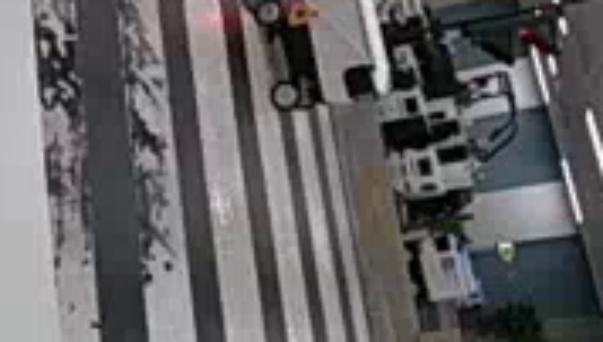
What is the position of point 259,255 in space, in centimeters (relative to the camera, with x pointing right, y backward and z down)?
(-23.2, -383.7, 42.4)

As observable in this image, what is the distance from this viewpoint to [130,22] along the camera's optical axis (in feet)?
9.023

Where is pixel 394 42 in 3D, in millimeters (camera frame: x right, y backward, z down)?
(1082, -9104, -1565)

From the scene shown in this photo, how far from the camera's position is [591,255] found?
13897mm

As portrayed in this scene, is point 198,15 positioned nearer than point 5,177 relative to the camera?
No

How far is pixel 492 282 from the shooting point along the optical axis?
14.768 meters

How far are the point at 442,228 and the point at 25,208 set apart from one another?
31.038 ft

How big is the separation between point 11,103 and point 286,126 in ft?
14.216

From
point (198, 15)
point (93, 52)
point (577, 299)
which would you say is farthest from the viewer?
point (577, 299)

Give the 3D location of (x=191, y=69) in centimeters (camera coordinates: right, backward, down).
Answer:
(-50.9, -333.2, -46.5)

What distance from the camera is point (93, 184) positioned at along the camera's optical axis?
2248 millimetres

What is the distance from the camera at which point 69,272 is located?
203.6 centimetres

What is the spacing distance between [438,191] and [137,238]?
24.540 feet

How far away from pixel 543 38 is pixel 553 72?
6.852 meters

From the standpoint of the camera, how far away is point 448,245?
943.1 cm

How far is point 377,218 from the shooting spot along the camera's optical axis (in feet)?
24.530

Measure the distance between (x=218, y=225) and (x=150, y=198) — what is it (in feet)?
2.283

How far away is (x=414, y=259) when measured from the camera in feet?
30.254

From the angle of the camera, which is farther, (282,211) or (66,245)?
(282,211)

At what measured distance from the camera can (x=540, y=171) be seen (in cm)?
1491.6

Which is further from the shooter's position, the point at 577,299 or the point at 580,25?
the point at 577,299

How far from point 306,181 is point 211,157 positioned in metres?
1.859

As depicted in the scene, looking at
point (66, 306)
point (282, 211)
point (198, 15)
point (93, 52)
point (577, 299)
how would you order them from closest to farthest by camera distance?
point (66, 306), point (93, 52), point (198, 15), point (282, 211), point (577, 299)
